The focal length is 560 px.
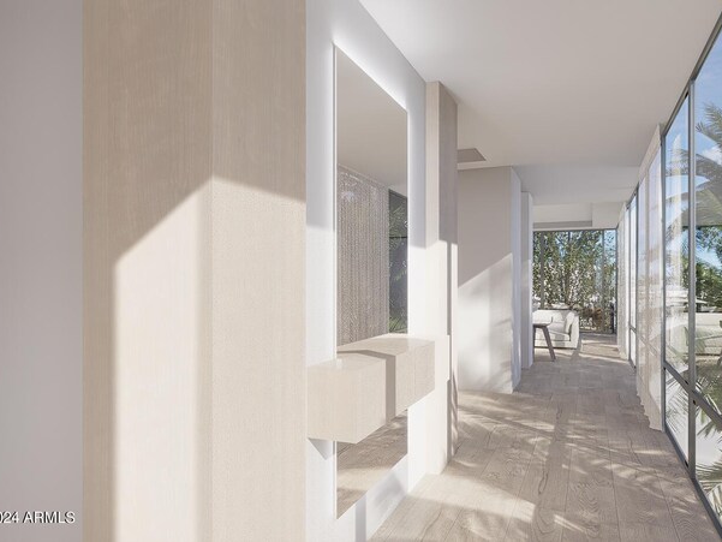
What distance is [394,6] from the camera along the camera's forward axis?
261cm

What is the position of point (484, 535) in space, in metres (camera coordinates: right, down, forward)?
(0.59, 1.27, 2.69)

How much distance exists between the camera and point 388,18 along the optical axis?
8.97 feet

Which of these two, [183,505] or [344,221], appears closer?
[183,505]

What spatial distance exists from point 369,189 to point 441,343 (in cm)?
105

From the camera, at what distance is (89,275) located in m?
1.51

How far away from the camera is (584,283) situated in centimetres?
1306

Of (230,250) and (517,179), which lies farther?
(517,179)

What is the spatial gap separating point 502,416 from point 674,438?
141 cm

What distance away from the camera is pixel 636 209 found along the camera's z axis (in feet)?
23.1

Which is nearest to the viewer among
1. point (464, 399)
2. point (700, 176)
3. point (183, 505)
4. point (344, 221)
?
point (183, 505)

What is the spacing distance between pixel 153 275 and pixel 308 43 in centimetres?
116

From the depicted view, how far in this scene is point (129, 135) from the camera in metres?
1.47

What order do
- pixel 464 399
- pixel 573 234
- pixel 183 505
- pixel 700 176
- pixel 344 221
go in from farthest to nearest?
pixel 573 234, pixel 464 399, pixel 700 176, pixel 344 221, pixel 183 505

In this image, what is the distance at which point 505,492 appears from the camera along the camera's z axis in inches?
128

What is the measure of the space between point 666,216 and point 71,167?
168 inches

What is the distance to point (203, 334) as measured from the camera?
1.40 metres

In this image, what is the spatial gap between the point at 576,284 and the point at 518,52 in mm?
10921

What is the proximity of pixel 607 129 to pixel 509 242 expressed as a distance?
1.82m

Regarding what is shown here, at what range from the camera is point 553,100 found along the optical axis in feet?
13.1

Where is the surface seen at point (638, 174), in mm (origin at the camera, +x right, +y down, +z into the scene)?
(3324, -1151, 6699)

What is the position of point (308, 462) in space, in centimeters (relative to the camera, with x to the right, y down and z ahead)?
(-20, 72, 213)
